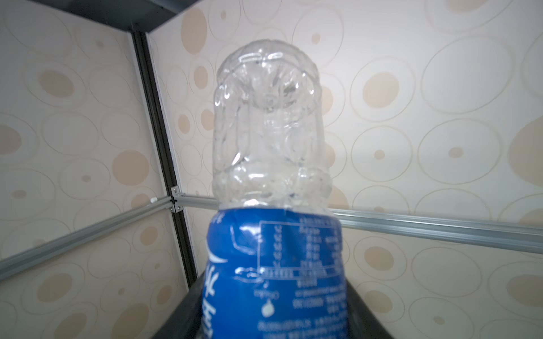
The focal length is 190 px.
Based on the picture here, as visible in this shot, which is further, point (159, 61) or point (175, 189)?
point (175, 189)

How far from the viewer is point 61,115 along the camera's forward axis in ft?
1.529

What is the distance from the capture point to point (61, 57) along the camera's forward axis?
46.6 centimetres

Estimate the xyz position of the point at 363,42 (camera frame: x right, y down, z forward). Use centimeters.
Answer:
(16.7, -21.3, 34.4)

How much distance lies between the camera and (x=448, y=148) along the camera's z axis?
0.323m

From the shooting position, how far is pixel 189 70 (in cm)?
56.0

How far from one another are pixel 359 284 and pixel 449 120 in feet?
1.243

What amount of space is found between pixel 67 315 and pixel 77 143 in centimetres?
40.6

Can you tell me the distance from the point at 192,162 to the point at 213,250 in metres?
0.635

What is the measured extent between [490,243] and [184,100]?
2.485ft

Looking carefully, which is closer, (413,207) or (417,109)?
(417,109)

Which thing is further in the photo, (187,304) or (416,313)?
(416,313)

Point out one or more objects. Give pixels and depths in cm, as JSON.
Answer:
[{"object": "blue label", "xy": [275, 271], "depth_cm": 5.8}]

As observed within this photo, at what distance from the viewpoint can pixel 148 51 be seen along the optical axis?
2.022 ft

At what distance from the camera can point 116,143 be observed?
0.568 m

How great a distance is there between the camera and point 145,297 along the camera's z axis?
0.637 metres

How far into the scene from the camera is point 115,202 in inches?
22.29

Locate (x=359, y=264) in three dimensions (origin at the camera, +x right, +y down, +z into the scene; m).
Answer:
(0.209, 0.216, 0.452)
